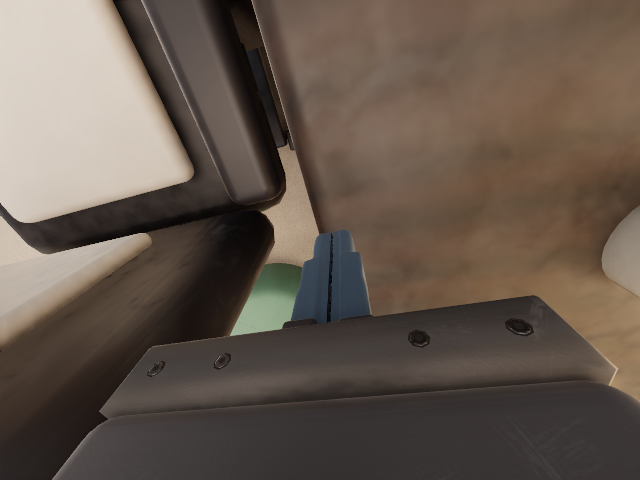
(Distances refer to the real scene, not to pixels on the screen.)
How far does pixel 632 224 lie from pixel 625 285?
5.0 cm

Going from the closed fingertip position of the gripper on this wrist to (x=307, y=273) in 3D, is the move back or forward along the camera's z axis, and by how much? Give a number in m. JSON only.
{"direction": "back", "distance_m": 0.040}

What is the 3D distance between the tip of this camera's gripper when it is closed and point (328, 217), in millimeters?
45

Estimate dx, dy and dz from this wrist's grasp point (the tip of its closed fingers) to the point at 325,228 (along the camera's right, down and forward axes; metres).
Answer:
(-0.006, -0.013, 0.046)

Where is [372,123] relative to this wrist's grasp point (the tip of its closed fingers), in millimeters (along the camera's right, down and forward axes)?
(24, -80, 4)

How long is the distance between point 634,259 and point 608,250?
1.7 cm

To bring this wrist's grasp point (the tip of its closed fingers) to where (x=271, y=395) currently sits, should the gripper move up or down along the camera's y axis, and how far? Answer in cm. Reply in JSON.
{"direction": "down", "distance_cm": 3.1}

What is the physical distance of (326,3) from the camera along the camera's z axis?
130mm

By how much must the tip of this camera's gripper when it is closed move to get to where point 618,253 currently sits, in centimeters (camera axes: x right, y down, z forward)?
(21.2, 0.7, 2.4)

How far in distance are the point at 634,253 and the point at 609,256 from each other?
0.018m

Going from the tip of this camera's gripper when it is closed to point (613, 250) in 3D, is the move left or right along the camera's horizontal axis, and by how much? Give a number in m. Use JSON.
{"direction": "right", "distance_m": 0.212}

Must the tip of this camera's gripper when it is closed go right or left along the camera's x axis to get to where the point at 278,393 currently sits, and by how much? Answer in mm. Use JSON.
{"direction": "left", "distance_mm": 19}

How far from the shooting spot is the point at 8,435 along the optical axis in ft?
0.374

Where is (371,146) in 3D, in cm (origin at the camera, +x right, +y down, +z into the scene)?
(3.5, -6.4, 16.3)

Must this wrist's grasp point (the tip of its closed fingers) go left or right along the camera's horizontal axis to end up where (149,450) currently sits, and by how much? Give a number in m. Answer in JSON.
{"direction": "left", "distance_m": 0.044}

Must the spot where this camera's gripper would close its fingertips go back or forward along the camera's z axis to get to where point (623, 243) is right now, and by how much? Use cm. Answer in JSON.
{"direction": "forward", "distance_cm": 2.0}

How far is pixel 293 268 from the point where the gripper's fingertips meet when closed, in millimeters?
968

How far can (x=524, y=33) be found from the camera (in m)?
0.131

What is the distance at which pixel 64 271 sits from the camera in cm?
22.3

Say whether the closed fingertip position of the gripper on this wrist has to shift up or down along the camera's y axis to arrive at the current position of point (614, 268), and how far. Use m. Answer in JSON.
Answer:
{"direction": "down", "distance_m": 0.019}
